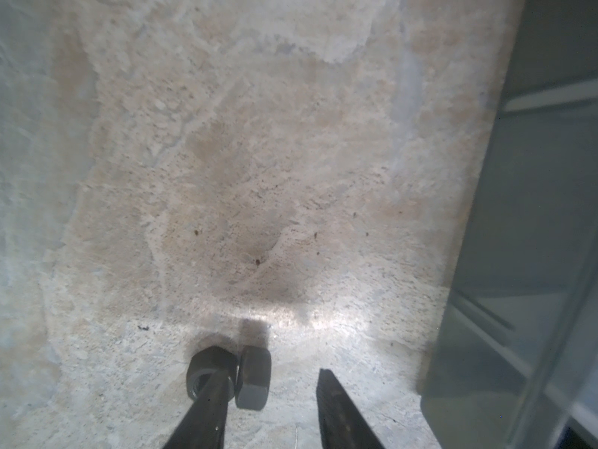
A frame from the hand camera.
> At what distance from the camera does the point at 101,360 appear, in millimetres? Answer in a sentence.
The point at 101,360 is at a depth of 103 millimetres.
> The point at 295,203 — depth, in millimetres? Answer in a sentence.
The scene depth at the point at 295,203 is 99 millimetres.
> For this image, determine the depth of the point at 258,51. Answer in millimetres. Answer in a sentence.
The point at 258,51 sits 85 millimetres from the camera.
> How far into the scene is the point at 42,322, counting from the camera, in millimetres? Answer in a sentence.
The point at 42,322 lies at roughly 96 millimetres from the camera.
